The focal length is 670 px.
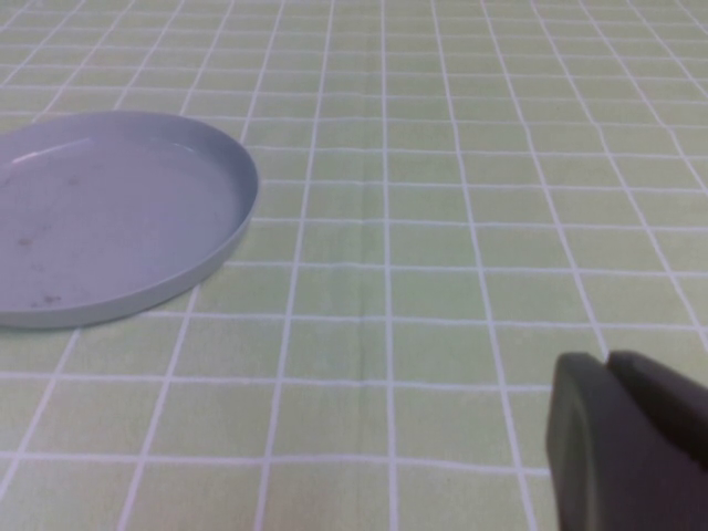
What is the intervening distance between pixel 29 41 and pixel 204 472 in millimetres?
540

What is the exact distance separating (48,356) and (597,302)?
283 mm

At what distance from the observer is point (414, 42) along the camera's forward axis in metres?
0.655

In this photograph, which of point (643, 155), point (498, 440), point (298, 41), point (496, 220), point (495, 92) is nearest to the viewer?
point (498, 440)

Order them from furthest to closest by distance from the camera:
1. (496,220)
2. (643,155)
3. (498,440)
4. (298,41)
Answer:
(298,41)
(643,155)
(496,220)
(498,440)

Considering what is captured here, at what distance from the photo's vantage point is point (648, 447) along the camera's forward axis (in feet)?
0.284

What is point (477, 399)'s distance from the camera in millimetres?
310

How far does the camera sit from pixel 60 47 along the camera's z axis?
25.00 inches

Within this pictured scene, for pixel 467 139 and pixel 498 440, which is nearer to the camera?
pixel 498 440

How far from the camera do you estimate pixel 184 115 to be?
1.746 feet

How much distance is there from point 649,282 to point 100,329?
29.7cm

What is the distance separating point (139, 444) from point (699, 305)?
292 mm

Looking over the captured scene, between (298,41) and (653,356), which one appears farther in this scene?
(298,41)

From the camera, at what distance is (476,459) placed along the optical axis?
0.285 m

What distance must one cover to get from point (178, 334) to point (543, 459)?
0.602 feet

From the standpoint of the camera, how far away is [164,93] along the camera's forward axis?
560mm

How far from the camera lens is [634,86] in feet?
1.903

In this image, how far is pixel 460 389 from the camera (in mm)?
314

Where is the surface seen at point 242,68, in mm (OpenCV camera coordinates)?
(-98, -190, 603)

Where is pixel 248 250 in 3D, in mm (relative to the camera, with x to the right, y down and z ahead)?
(-61, -17, 395)

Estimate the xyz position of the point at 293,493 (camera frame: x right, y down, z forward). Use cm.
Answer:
(-2.3, 8.6, 27.1)

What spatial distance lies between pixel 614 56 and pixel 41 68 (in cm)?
51.9

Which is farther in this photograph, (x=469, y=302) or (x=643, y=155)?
(x=643, y=155)
